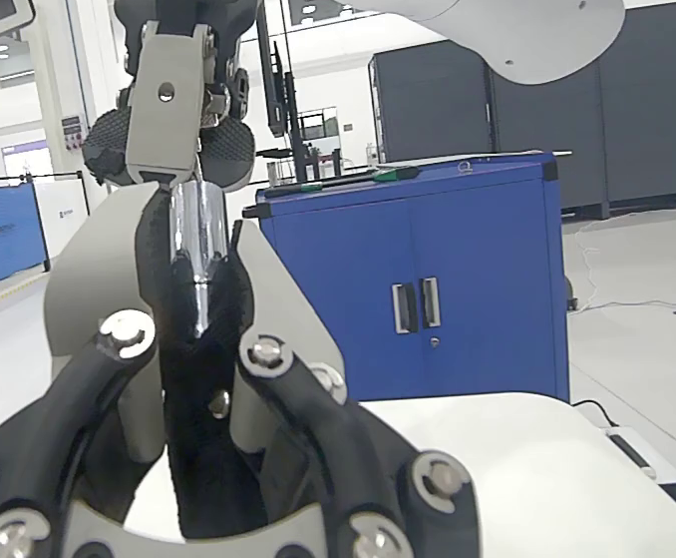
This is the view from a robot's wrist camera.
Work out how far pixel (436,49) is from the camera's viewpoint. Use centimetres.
392

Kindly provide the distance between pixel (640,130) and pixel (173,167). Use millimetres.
4699

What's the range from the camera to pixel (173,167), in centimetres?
14

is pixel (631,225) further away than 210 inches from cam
no

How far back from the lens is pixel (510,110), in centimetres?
402

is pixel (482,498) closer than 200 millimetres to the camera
no

